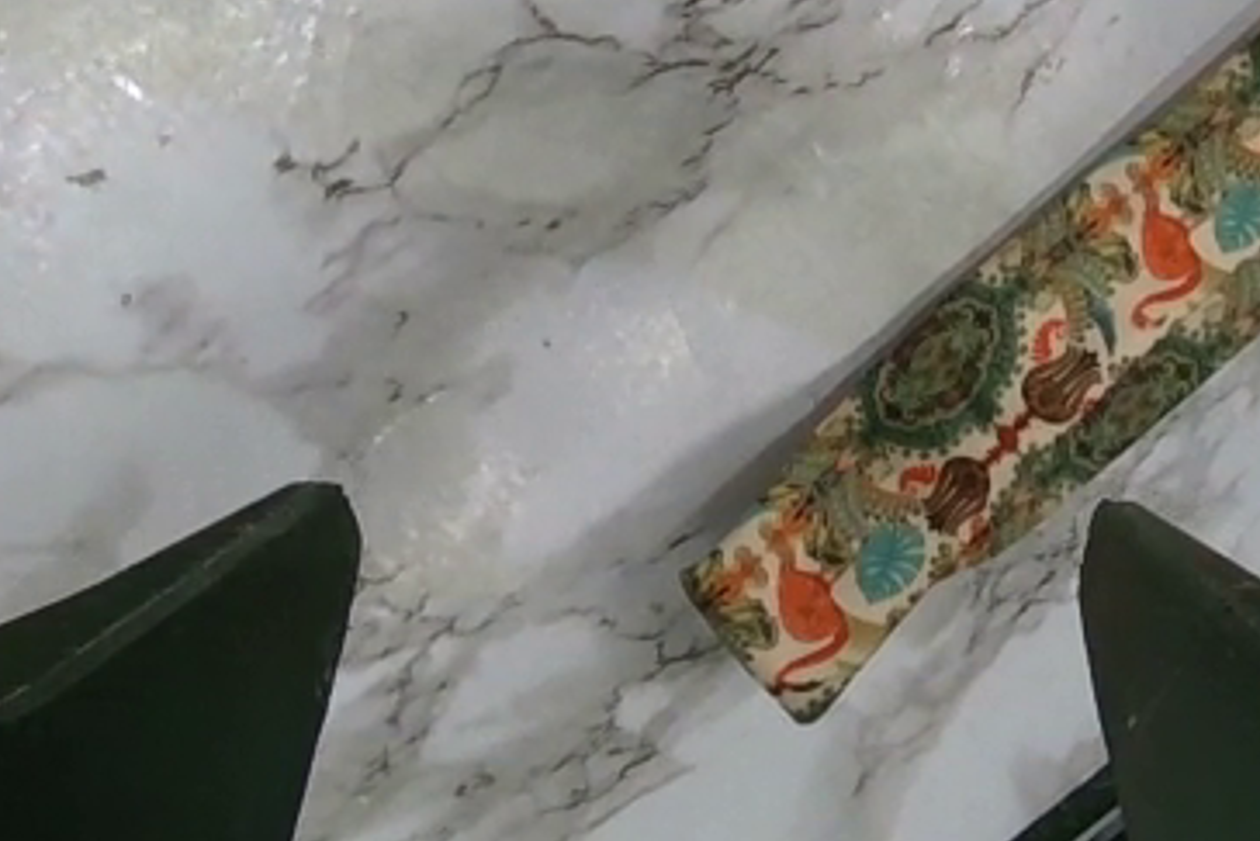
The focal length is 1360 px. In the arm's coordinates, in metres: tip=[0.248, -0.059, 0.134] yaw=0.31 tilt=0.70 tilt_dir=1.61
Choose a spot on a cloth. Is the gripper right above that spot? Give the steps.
Cloth: at (1161, 261)
Spot straight below the gripper: (591, 338)
Error right in the picture ~ 0.115 m
Error up in the picture ~ 0.012 m
Picture right, in the arm's axes = (cos(yaw), sin(yaw)) = (cos(0.31), sin(0.31)) = (0.952, 0.305)
Picture up, in the arm's axes = (-sin(yaw), cos(yaw)) = (-0.305, 0.952)
Move = error right * picture right + error up * picture up = 0.115 * (0.952, 0.305) + 0.012 * (-0.305, 0.952) = (0.106, 0.046) m
Target = tip + move = (0.248, -0.059) + (0.106, 0.046) = (0.354, -0.013) m
Length of the move = sqrt(0.106**2 + 0.046**2) = 0.116 m
Lined up (within 0.02 m)? 0.116 >= 0.02, so no
